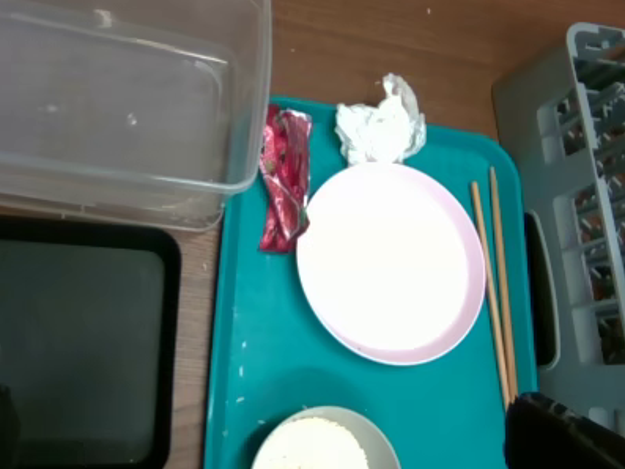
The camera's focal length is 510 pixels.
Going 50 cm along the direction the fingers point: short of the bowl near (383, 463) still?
no
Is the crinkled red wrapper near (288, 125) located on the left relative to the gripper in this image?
no
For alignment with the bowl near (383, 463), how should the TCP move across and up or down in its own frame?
3.7 in right, 10.6 in down
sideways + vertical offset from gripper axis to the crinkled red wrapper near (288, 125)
0.9 in right, 1.8 in down
